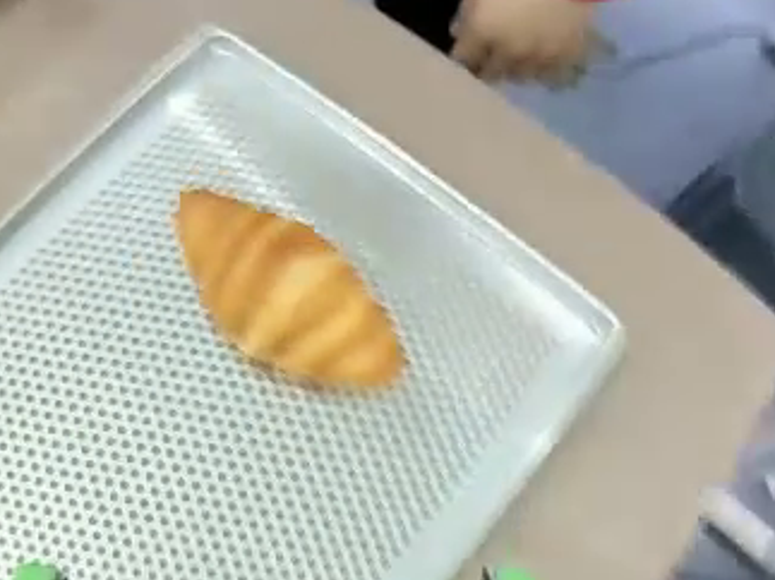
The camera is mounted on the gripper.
the tray located at (109, 518) depth from viewpoint - 43.3 cm
breadth of the bread located at (291, 293) - 7.0 cm
longest extent of the bread located at (291, 293) - 14.5 cm
